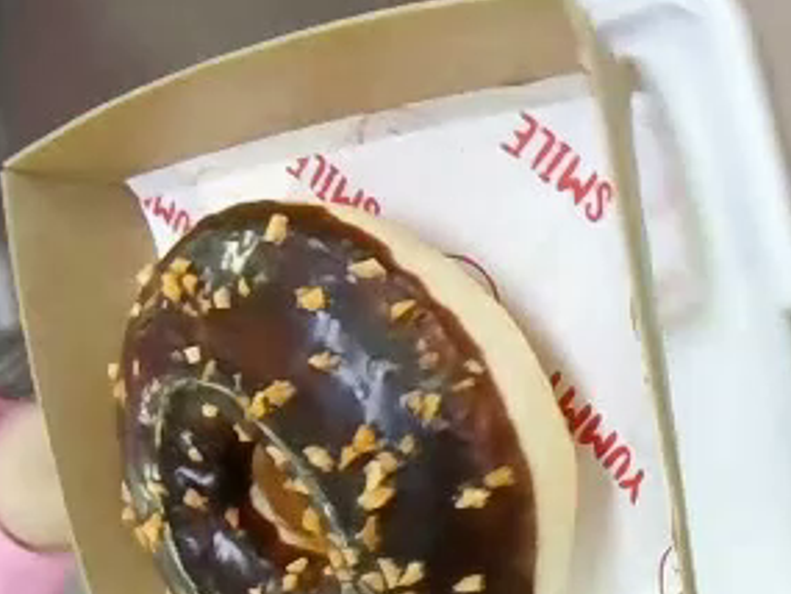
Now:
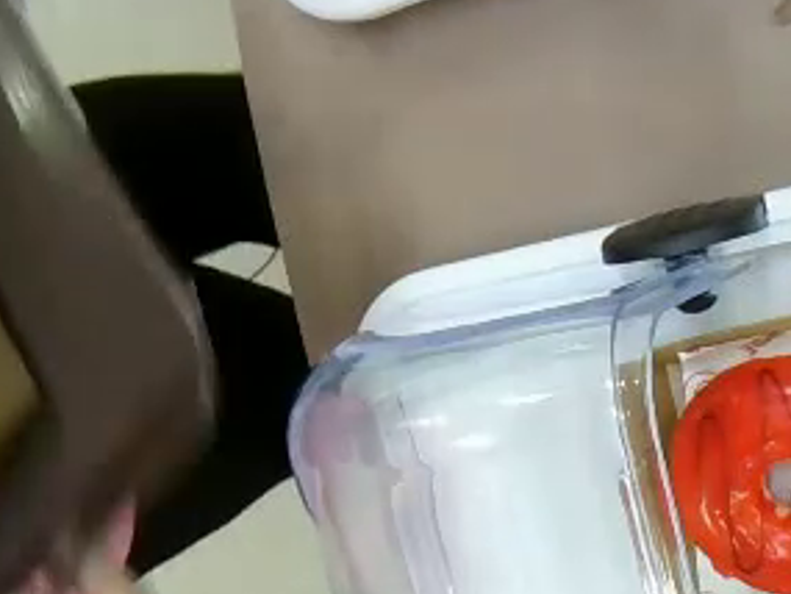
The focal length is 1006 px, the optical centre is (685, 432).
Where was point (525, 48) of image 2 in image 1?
out of view
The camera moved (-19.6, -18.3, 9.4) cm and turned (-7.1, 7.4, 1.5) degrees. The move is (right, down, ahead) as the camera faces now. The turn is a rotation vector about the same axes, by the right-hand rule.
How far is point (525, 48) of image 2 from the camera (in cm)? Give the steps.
Same point in image 1: out of view, so can't triangulate
Estimated depth ≈ 37.5 cm
